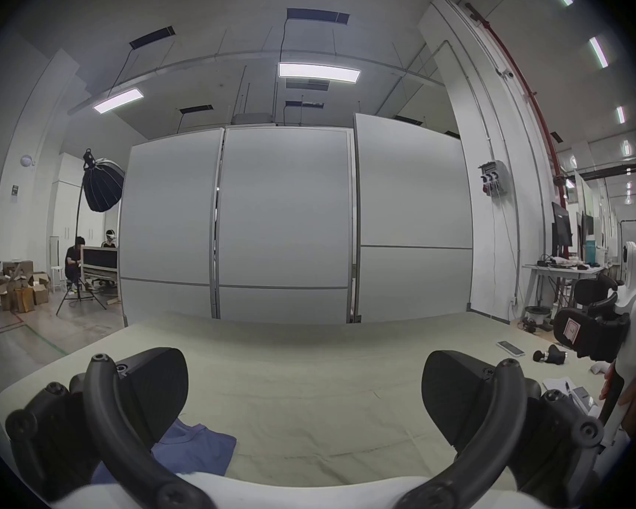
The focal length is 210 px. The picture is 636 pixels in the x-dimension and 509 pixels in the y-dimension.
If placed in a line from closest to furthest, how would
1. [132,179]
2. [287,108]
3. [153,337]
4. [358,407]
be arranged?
1. [358,407]
2. [153,337]
3. [132,179]
4. [287,108]

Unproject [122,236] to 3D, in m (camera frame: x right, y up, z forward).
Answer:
(-1.665, 0.143, 1.276)

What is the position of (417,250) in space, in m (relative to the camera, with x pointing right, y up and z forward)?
(0.804, 0.027, 1.579)

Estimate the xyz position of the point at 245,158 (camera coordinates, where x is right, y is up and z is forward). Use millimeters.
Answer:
(-532, 714, 1404)

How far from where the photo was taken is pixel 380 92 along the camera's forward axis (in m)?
5.01

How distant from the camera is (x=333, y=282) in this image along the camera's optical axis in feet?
4.96

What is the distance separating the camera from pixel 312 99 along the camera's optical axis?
216.43 inches

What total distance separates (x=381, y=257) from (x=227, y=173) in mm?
1314

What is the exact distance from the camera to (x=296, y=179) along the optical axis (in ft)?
4.78

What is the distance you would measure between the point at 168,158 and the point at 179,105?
6.22 metres

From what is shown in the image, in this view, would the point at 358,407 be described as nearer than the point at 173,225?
Yes

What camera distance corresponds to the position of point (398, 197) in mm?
1548

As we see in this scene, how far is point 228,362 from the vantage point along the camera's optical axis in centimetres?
63.5

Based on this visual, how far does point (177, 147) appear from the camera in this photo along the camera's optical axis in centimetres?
131.6

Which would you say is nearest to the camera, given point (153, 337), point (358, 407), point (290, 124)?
point (358, 407)

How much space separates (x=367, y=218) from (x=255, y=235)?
81.8 centimetres

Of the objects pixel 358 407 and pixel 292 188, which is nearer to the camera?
pixel 358 407

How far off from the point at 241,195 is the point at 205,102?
6.41 meters

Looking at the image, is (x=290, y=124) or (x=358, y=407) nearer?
(x=358, y=407)

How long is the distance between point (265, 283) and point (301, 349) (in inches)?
29.17

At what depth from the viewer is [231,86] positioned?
447.0cm

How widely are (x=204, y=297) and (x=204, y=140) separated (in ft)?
4.02

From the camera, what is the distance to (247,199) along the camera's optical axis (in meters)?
1.42
